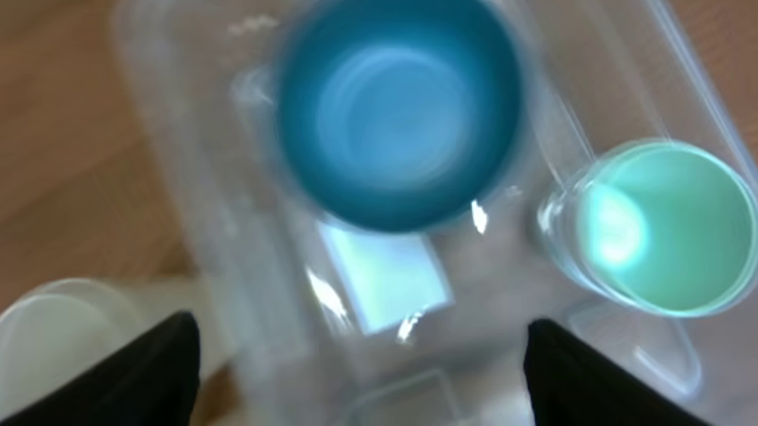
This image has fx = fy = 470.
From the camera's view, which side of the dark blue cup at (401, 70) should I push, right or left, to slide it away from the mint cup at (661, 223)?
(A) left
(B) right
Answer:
(B) right
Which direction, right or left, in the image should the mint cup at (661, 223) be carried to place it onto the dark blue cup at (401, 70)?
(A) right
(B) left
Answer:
(B) left
